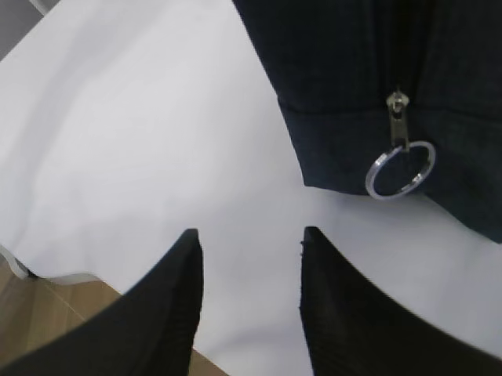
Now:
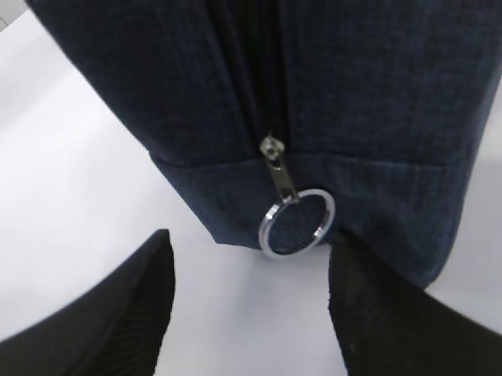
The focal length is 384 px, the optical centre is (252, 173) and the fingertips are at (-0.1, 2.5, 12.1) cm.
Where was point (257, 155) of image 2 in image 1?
[381, 107]
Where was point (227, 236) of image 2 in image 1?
[323, 178]
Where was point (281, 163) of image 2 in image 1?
[402, 115]
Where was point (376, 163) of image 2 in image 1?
[493, 124]
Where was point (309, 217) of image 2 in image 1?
[407, 166]
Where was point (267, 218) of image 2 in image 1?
[377, 163]
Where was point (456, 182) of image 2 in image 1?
out of view
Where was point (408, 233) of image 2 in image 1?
[496, 193]
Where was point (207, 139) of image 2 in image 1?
[339, 90]
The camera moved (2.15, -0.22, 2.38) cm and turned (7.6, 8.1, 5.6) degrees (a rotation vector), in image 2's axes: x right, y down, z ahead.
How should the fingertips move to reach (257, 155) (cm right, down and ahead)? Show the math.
In image 1: (381, 107)
Lens distortion: small
Corrected for the turn = (381, 107) rotated by (-7.6, -8.1, -5.6) degrees = (317, 151)
Shift in x = 317 − 257 = 60 px
Pixels from centre = 317 − 252 = 65 px
Depth = (focal length × move right − pixels from centre × move ahead) ÷ shift = (384 × 2.15 − 65 × 2.38) ÷ 60 = (825.6 − 154.7) ÷ 60 = 670.9 ÷ 60 = 11.2 cm
Right of the camera = (x − centre x) × depth ÷ focal length = (257 − 252) × 11.2 ÷ 384 = 0.1 cm
Down from the camera = (y − centre y) × depth ÷ focal length = (155 − 173) × 11.2 ÷ 384 = -0.5 cm
From the fingertips = (right, down, depth) − fingertips = (0.1, -0.5, 11.2) − (-0.1, 2.5, 12.1) = (0.2, -3.0, -0.9) cm
Between the fingers? no
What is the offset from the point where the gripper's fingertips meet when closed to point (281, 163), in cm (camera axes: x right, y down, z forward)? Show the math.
In image 1: (402, 115)
Lens distortion: small
Corrected for the turn = (402, 115) rotated by (-7.6, -8.1, -5.6) degrees = (337, 157)
Shift in x = 337 − 281 = 56 px
Pixels from centre = 337 − 252 = 85 px
Depth = (focal length × move right − pixels from centre × move ahead) ÷ shift = (384 × 2.15 − 85 × 2.38) ÷ 56 = (825.6 − 202.3) ÷ 56 = 623.3 ÷ 56 = 11.1 cm
Right of the camera = (x − centre x) × depth ÷ focal length = (281 − 252) × 11.1 ÷ 384 = 0.8 cm
Down from the camera = (y − centre y) × depth ÷ focal length = (163 − 173) × 11.1 ÷ 384 = -0.3 cm
From the fingertips = (right, down, depth) − fingertips = (0.8, -0.3, 11.1) − (-0.1, 2.5, 12.1) = (0.9, -2.8, -1.0) cm
Between the fingers? no
